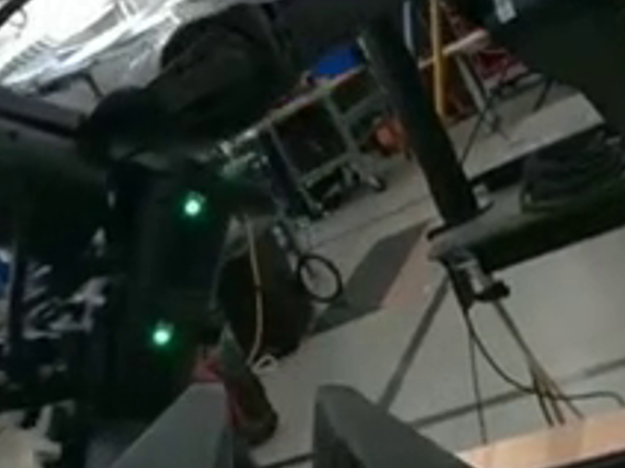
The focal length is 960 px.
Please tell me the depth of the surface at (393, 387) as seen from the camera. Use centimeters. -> About 365.7 centimeters.
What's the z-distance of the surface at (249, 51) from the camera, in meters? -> About 0.425 meters.
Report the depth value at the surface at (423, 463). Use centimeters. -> About 8.5 centimeters.
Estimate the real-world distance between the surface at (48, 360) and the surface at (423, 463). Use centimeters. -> About 32.9 centimeters.
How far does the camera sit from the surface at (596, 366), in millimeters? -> About 3081 millimeters.
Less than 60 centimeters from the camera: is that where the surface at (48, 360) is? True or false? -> True.
